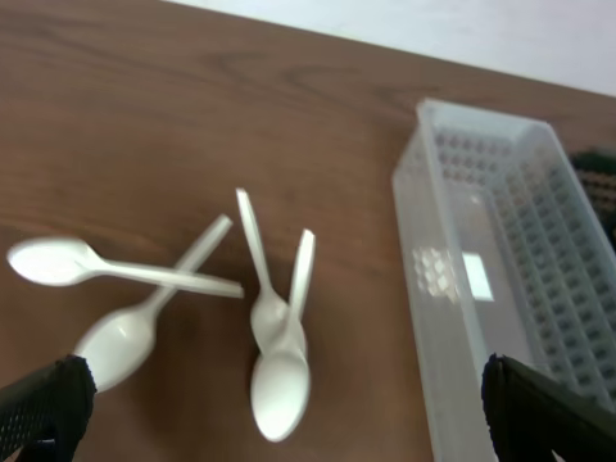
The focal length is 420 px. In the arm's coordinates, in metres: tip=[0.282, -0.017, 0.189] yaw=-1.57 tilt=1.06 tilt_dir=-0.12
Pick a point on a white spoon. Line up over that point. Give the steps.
White spoon: pixel (116, 345)
Going straight down, the gripper lands at: (214, 461)
Offset right in the image ≈ -0.071 m
Offset up in the image ≈ 0.063 m
Image right, in the arm's axes = (cos(yaw), sin(yaw)) = (cos(-1.57), sin(-1.57)) = (0.001, -1.000)
Image up, in the arm's axes = (-sin(yaw), cos(yaw)) = (1.000, 0.001)
Move = offset right · image right + offset up · image up = -0.071 · (0.001, -1.000) + 0.063 · (1.000, 0.001) = (0.063, 0.071) m
Target = tip + move = (0.282, -0.017) + (0.063, 0.071) = (0.345, 0.054) m
Distance to move = √(0.063² + 0.071²) = 0.095 m
Lined up before the move (within 0.02 m)? 0.095 ≥ 0.02, so no
